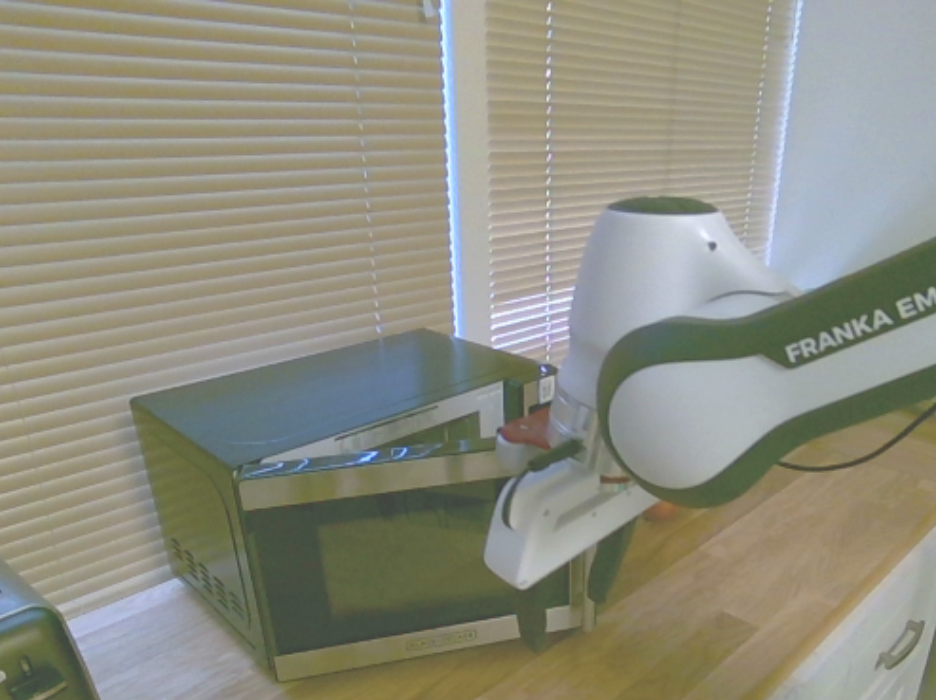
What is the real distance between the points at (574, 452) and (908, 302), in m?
0.247
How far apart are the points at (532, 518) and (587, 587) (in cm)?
20.1
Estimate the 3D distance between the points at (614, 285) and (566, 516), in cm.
16.3
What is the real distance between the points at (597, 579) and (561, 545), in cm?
13.8
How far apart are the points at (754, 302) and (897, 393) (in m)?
0.119
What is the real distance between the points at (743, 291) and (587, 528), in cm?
20.4
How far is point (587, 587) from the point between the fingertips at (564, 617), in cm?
4.2
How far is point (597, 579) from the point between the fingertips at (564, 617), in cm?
4.5
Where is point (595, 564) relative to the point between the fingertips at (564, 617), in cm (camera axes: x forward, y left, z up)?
1.4, -2.7, 4.3
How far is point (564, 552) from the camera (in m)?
0.545
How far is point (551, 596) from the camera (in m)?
0.579
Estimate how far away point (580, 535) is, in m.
0.551
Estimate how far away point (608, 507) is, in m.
0.566
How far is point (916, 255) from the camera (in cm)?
31.0
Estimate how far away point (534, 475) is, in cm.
49.1
